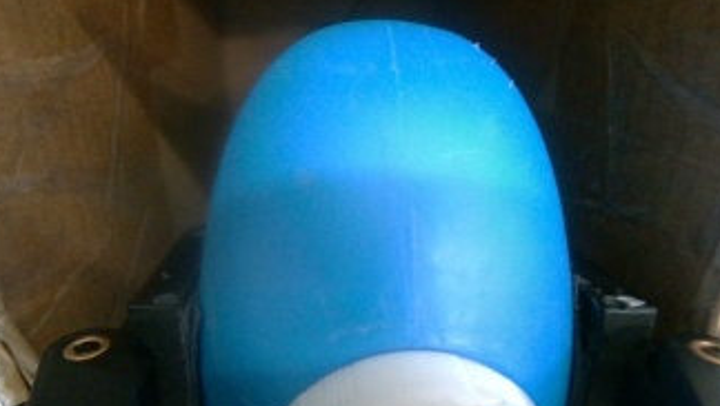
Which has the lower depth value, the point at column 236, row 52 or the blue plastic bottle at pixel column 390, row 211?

The blue plastic bottle at pixel column 390, row 211.

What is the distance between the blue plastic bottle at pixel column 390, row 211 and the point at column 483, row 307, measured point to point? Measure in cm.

Approximately 1.9 cm.

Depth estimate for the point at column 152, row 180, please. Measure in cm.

Approximately 11.1 cm.

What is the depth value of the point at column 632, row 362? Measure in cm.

Approximately 7.5 cm.

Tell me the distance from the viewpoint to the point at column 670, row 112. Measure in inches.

Approximately 3.0 in.

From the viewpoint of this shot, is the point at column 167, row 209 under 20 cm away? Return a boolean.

True

